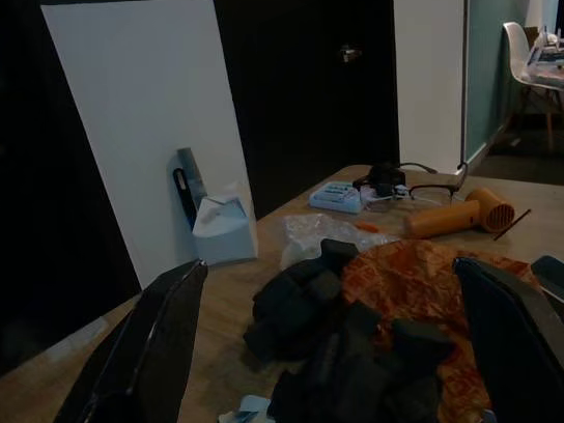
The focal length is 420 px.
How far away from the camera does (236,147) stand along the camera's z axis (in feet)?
3.14

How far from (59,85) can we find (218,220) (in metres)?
0.37

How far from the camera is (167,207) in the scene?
2.760ft

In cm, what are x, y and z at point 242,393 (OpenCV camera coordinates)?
(-3.0, 13.6, 31.5)

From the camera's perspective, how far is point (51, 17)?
0.63 m

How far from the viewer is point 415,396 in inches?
8.23

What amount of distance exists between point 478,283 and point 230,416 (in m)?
0.23

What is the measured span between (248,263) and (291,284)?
0.19 metres

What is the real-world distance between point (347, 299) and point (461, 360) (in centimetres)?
7.9

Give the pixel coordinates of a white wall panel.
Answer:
[144, 113]

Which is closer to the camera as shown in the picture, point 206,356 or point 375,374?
point 375,374

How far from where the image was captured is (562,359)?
68 millimetres

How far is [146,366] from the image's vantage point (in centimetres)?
7.4

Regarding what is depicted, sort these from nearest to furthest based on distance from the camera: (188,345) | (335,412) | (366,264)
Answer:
(188,345) < (335,412) < (366,264)

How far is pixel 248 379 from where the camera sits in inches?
12.84

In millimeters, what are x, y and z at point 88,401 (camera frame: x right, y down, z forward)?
(-30, 30, 67)

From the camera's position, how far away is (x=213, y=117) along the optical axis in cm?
89.3
